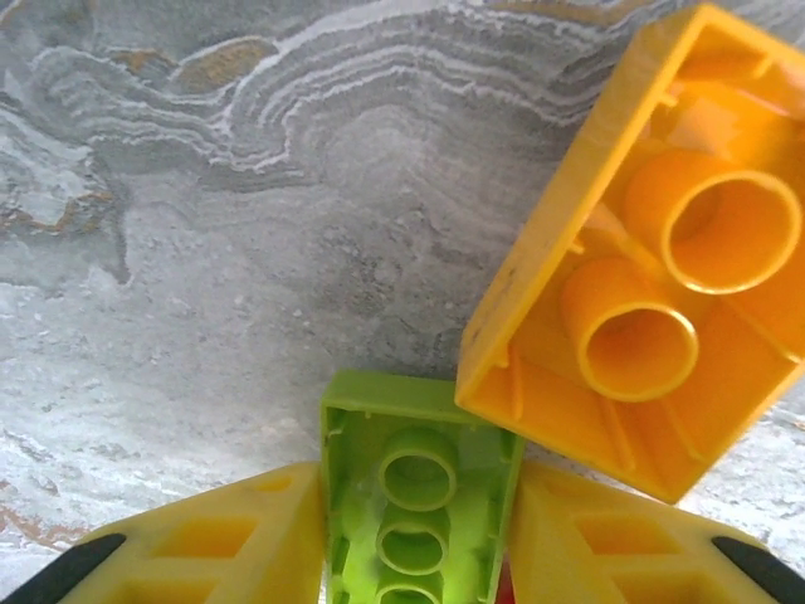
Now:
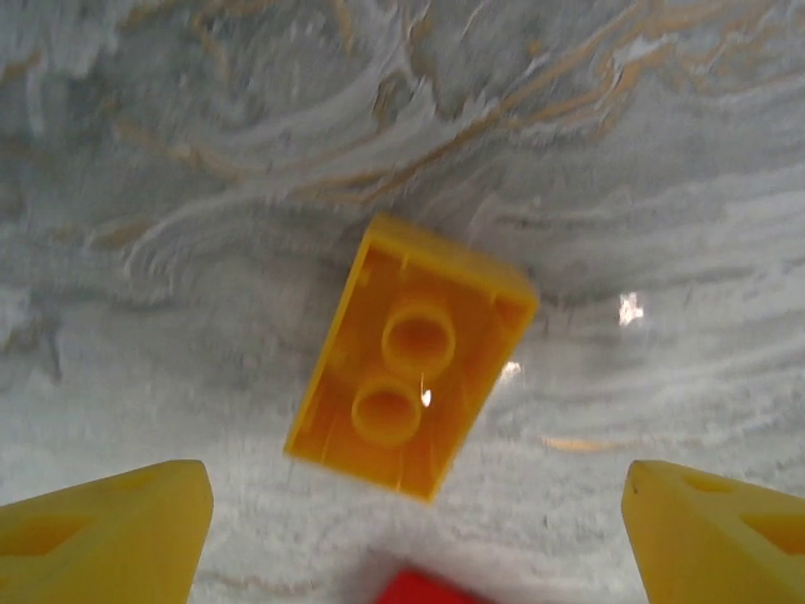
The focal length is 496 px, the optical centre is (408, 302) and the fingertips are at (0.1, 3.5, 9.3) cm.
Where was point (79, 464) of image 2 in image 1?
[143, 394]
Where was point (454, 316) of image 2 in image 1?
[795, 182]
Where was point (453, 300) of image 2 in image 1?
[792, 158]
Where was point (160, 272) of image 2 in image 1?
[273, 126]
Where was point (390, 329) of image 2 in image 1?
[680, 210]
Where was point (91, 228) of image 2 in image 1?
[180, 53]
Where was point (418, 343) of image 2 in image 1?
[714, 232]
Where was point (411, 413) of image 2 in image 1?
[680, 351]
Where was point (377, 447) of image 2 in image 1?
[611, 400]
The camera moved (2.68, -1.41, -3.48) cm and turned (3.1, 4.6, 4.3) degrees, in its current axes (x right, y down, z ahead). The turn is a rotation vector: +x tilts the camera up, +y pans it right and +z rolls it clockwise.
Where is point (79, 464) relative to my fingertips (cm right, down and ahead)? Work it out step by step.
Same point in image 1: (143, 394)
Lens distortion: small, but there's too little parallax to triangulate reliably
Depth by eye ≈ 12.8 cm
Right of the camera ≈ -8.6 cm
Down from the camera ≈ 4.3 cm
From the fingertips = (right, down, depth) - fingertips = (-8.6, 4.3, 12.8) - (0.1, 3.5, 9.3) = (-8.7, 0.8, 3.5) cm
Between the fingers? no
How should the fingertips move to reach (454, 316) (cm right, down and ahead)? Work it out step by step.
Same point in image 1: (795, 182)
Lens distortion: small
Corrected for the turn = (795, 182) rotated by (-3.1, -4.6, -4.3) degrees = (722, 191)
Disparity in x = 722 - 454 = 268 px
Pixels from centre = 722 - 408 = 314 px
Depth = (focal length * move right - pixels from centre * move ahead) / disparity = (496 * 2.68 - 314 * (-3.48)) / 268 = (1329.28 - (-1092.72)) / 268 = 2422 / 268 = 9.0 cm
Right of the camera = (x - centre x) * depth / focal length = (454 - 408) * 9.0 / 496 = 0.8 cm
Down from the camera = (y - centre y) * depth / focal length = (316 - 302) * 9.0 / 496 = 0.3 cm
From the fingertips = (right, down, depth) - fingertips = (0.8, 0.3, 9.0) - (0.1, 3.5, 9.3) = (0.7, -3.2, -0.3) cm
Between the fingers? no
